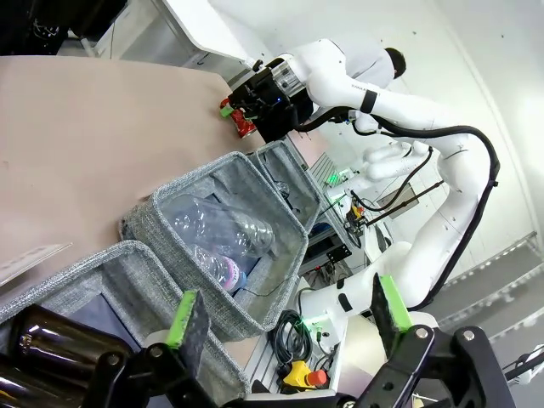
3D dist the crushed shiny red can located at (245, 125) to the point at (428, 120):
48 centimeters
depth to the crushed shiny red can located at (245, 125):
83 centimeters
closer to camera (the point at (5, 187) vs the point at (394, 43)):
the point at (5, 187)
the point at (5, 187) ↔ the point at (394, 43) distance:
316 centimeters
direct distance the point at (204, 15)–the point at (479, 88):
269 centimeters
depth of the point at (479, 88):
243 centimeters
